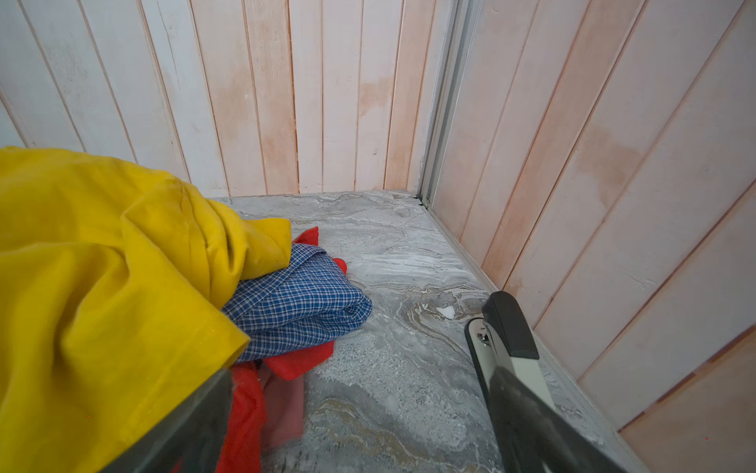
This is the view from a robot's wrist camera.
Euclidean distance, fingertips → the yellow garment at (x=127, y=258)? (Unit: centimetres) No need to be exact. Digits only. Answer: 14
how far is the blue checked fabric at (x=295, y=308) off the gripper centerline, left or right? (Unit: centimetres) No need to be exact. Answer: left: 5
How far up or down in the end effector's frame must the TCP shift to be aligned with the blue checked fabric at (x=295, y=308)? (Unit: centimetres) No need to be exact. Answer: down: 7
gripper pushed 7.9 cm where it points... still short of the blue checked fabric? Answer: yep
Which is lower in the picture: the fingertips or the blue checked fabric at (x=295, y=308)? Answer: the fingertips
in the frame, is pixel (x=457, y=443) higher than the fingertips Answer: nope
